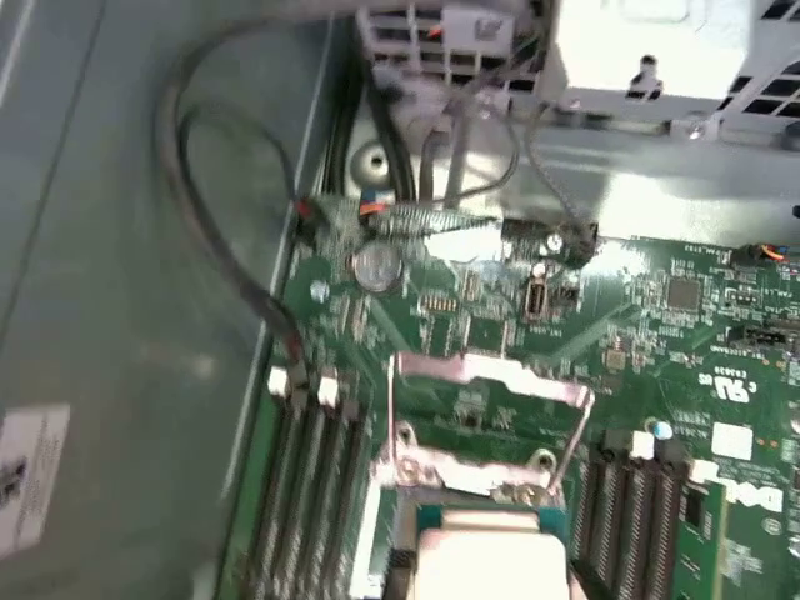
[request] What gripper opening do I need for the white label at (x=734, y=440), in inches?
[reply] 0.6 inches
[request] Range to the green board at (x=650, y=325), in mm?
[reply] 195 millimetres
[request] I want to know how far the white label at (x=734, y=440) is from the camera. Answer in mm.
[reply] 184 millimetres
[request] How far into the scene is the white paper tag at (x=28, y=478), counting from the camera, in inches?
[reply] 4.0 inches
